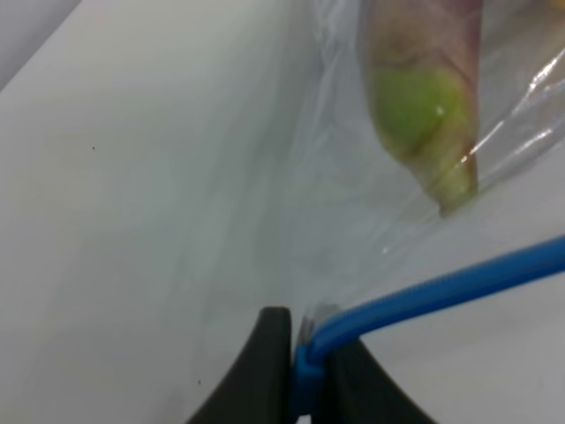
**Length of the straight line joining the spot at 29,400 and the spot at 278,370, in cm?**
16.9cm

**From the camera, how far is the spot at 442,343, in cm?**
18.0cm

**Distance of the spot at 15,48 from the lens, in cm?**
27.5cm

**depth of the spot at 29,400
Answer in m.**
0.219m

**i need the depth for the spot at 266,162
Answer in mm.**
223mm

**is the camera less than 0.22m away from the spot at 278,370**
yep

